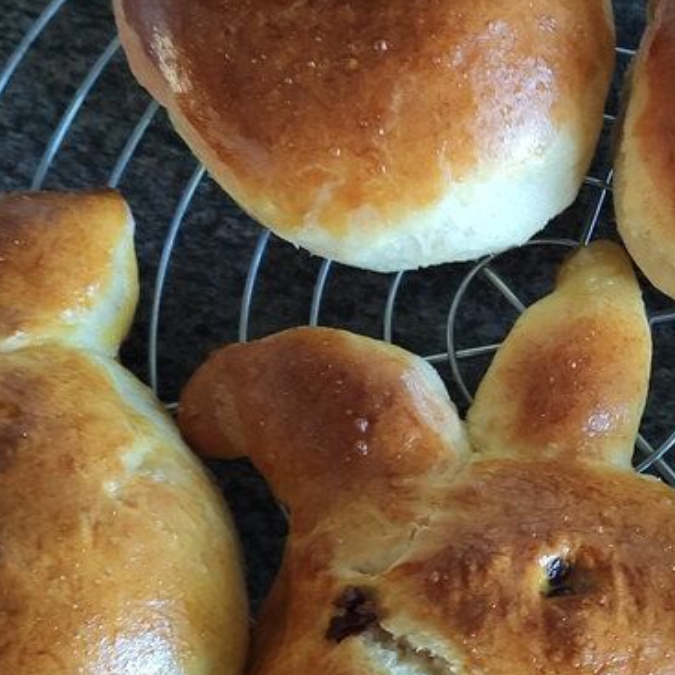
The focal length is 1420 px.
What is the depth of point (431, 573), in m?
0.248
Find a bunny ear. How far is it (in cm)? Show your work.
Position in the image: (321, 413)
Opposite edges: (178, 402), (464, 431)
Size in the image = sqrt((464 - 178)**2 + (431 - 402)**2) = 287 px
True size ~ 5.5 cm
Distance = focal length * true size / size in the image = 1420 * 5.5 / 287 = 27.2 cm
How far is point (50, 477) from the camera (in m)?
0.251
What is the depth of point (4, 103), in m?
0.324
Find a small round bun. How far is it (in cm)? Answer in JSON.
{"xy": [371, 15], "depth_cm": 25.9}
